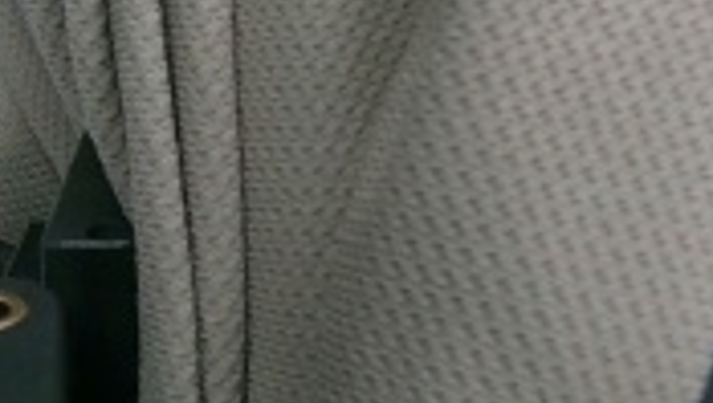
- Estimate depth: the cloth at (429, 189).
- 6.2 cm
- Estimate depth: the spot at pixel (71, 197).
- 8.2 cm
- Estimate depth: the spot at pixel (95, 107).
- 7.8 cm
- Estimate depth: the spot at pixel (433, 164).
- 6.2 cm
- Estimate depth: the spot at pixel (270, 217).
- 7.3 cm
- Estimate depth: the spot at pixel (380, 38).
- 7.1 cm
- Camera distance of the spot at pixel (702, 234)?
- 6.4 cm
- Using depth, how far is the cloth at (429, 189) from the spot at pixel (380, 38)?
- 1.5 cm
